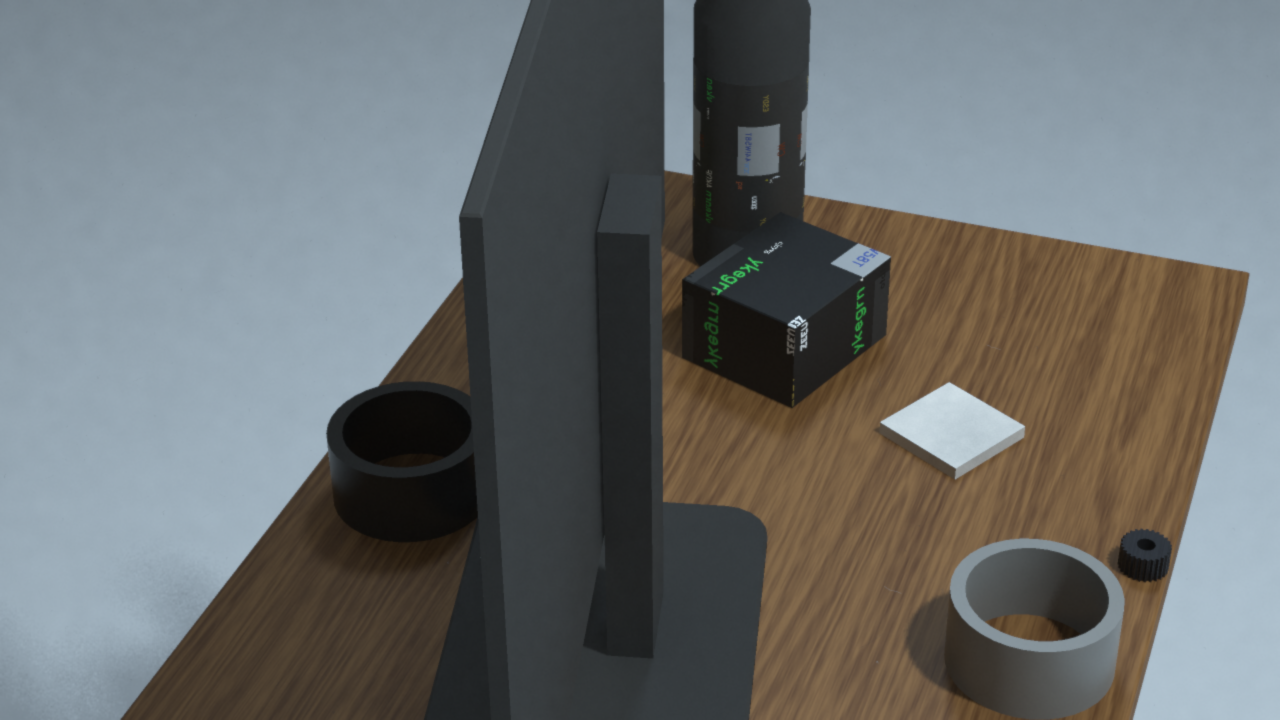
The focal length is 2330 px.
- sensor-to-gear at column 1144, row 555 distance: 1.32m
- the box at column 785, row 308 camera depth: 1.44m
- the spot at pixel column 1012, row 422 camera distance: 1.43m
